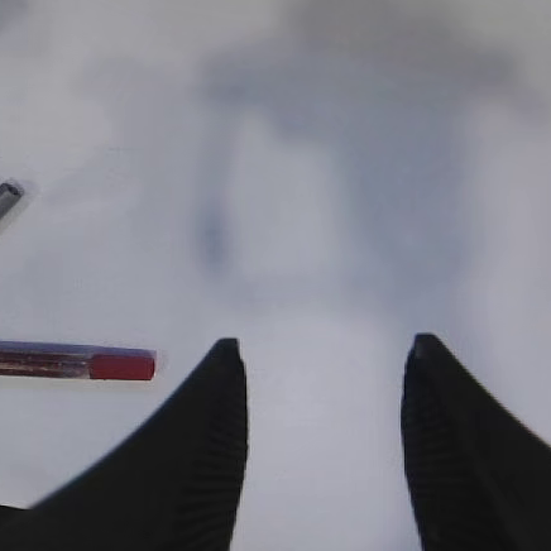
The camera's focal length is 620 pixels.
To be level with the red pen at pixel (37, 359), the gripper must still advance 19 cm.
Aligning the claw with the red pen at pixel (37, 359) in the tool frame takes 15 cm left and 14 cm down.
